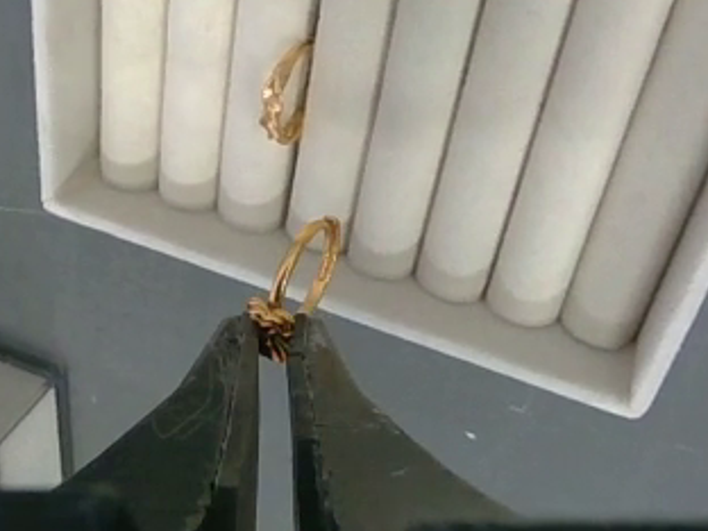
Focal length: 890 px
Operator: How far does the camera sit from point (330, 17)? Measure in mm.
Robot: About 162 mm
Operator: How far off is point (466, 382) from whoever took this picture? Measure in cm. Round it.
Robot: About 22 cm
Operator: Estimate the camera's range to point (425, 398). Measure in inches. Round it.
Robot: About 9 in
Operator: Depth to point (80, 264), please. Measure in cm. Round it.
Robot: About 24 cm
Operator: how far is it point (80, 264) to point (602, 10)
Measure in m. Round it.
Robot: About 0.16 m
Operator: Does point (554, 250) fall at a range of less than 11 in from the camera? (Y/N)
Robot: Y
